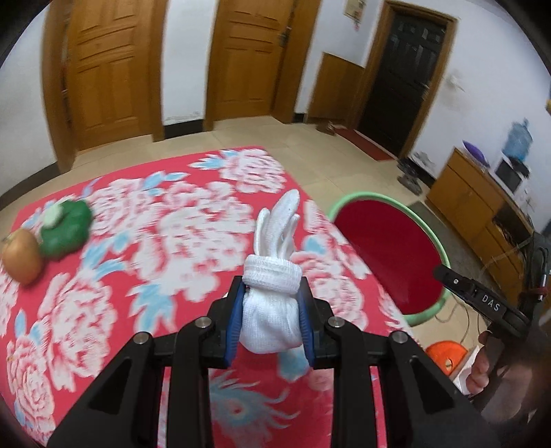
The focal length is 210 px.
<question>What's the distance from my viewpoint to the point at (x=197, y=127)?
A: 3163 mm
B: 1586 mm
C: 6308 mm
D: 12582 mm</question>
<answer>B</answer>
<question>Which lies at the greater depth: the point at (x=190, y=105) or the point at (x=423, y=344)?
A: the point at (x=190, y=105)
B: the point at (x=423, y=344)</question>
<answer>A</answer>
<question>Given 300 mm, is the point at (x=164, y=308) nearer the camera than that?
A: Yes
B: No</question>
<answer>A</answer>
<question>which one is more distant the point at (x=363, y=302) or the point at (x=426, y=291)
A: the point at (x=426, y=291)
B: the point at (x=363, y=302)</question>
<answer>A</answer>
<question>depth of the point at (x=356, y=171)
A: 3517 mm
B: 1619 mm</question>
<answer>B</answer>
